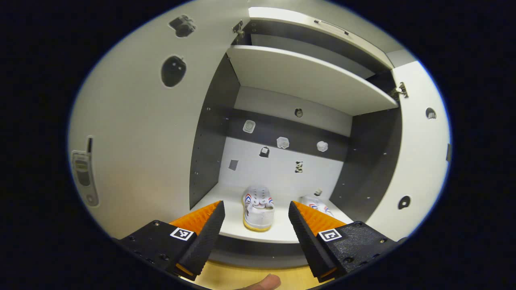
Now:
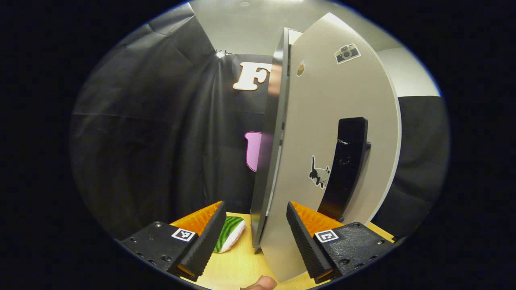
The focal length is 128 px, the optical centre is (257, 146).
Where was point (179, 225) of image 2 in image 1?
on the gripper
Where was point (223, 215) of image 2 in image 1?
on the gripper
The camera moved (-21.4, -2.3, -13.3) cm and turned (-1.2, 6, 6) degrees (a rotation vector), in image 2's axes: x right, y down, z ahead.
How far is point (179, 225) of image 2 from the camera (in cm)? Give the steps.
Match in image 1: it moves with the camera, so can't triangulate
Depth ~ 6.9 cm
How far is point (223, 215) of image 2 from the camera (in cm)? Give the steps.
Match in image 1: it moves with the camera, so can't triangulate
Depth ~ 11.5 cm
